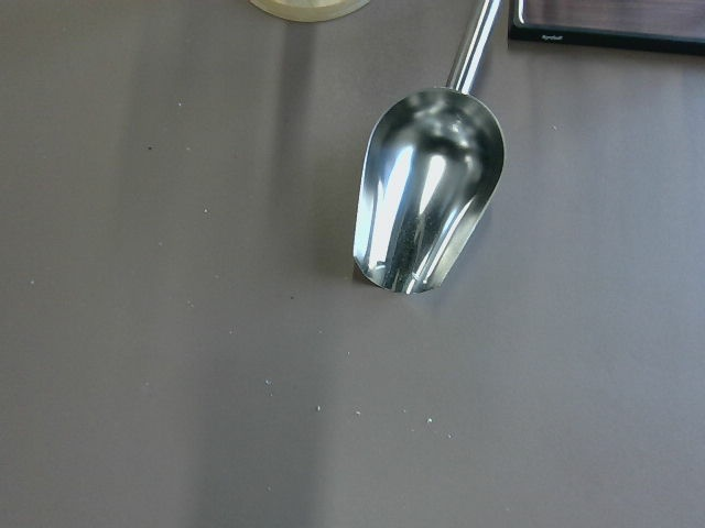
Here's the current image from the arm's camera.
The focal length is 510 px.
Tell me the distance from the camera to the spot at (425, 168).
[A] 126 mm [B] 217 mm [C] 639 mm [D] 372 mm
[D] 372 mm
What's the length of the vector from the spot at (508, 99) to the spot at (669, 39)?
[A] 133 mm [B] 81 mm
[A] 133 mm
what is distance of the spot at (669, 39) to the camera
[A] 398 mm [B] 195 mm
[A] 398 mm
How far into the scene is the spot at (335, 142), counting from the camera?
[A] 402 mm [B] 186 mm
[A] 402 mm
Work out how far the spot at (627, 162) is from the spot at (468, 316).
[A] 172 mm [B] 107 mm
[A] 172 mm
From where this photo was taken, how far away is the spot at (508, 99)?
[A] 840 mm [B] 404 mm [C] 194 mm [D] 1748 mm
[B] 404 mm
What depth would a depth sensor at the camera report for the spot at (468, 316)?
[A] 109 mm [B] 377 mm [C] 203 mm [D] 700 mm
[B] 377 mm
